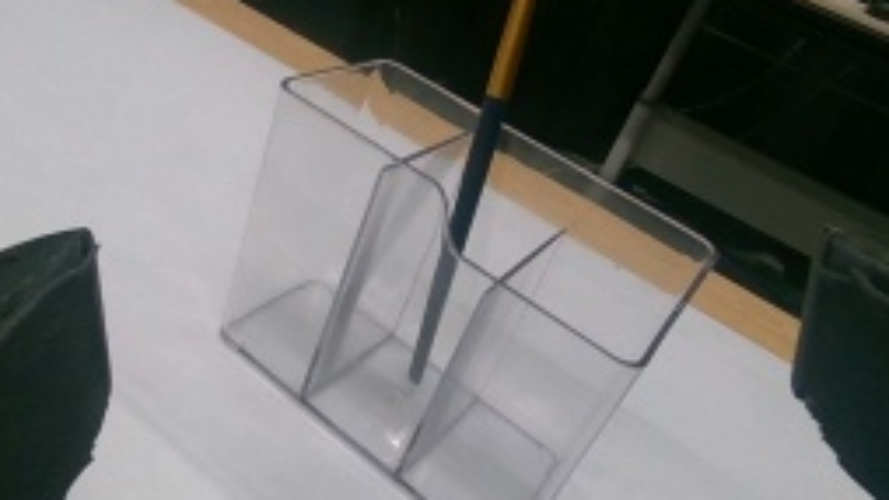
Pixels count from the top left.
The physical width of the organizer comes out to 12.6 cm.
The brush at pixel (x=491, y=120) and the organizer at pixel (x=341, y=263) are 6.8 cm apart.
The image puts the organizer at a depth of 23.3 cm.
